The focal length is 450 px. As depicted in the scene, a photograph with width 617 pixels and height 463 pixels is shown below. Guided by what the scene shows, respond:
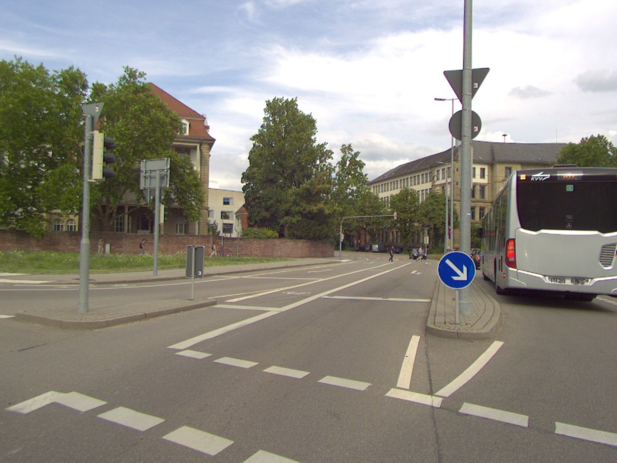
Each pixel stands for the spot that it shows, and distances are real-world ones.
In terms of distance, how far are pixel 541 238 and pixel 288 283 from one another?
7.97m

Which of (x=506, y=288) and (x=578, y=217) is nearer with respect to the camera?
(x=578, y=217)

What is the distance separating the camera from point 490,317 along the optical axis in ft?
25.3

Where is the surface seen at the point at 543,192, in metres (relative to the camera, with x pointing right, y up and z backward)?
(5.36, 0.87, -10.74)

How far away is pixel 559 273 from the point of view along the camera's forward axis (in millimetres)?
10726

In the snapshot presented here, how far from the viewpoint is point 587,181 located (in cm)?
1059

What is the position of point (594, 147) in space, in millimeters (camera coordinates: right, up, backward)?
(47849, 13639, -79418)

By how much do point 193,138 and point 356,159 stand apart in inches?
890

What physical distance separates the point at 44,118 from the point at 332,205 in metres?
34.1

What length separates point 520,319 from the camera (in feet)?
28.2

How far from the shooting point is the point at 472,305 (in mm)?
9266

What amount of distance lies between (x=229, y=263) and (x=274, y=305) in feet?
61.3

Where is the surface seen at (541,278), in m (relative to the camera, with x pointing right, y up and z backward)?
(5.27, -1.02, -10.70)

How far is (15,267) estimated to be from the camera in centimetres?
1754

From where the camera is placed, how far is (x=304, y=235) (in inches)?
2311

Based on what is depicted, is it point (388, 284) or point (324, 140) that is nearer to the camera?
point (388, 284)

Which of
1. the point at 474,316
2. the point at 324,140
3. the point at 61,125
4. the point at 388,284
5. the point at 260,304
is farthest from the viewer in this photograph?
the point at 324,140

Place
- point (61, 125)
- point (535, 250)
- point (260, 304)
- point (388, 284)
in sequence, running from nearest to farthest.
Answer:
1. point (260, 304)
2. point (535, 250)
3. point (388, 284)
4. point (61, 125)

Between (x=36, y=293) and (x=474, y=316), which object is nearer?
(x=474, y=316)

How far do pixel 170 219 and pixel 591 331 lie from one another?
5751cm

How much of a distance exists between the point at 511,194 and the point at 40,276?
15607 millimetres

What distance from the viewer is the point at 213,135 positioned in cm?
6132

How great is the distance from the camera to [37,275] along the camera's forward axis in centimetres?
1618
